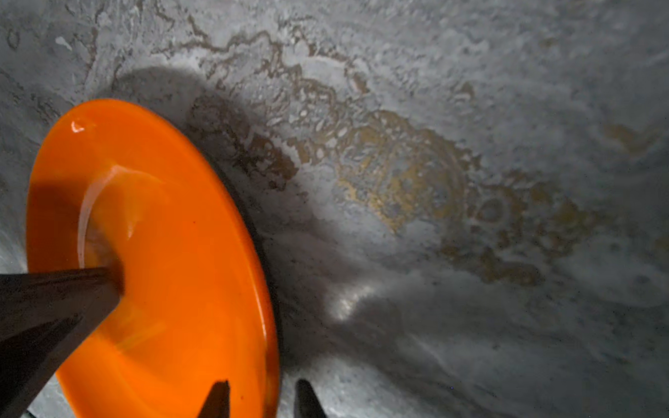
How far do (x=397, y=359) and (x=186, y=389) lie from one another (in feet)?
0.292

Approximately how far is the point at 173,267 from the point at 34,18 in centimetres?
14.9

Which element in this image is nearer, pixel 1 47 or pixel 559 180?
pixel 559 180

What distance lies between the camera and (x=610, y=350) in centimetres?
9.1

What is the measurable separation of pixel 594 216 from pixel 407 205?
3.8 cm

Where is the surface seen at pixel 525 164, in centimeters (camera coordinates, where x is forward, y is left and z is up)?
(9.0, -4.3, 1.0)

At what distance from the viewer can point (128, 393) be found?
14.5 centimetres

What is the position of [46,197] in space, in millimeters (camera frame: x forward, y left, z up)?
(135, 137, 5)

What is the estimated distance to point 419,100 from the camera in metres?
0.095

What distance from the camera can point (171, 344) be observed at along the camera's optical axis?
13.2 centimetres

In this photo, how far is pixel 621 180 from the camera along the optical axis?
8.5 centimetres

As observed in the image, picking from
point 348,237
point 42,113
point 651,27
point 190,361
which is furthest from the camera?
point 42,113

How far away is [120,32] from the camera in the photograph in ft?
0.417

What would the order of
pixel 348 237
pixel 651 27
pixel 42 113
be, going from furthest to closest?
pixel 42 113
pixel 348 237
pixel 651 27

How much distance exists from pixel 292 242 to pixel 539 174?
0.068m

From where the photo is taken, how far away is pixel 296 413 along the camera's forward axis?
0.283 feet

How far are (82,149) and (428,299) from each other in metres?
0.141

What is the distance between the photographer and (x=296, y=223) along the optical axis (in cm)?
11.3

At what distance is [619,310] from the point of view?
8.9cm

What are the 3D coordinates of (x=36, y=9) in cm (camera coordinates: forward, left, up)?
(14.4, 15.3, 9.7)

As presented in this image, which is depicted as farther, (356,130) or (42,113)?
(42,113)
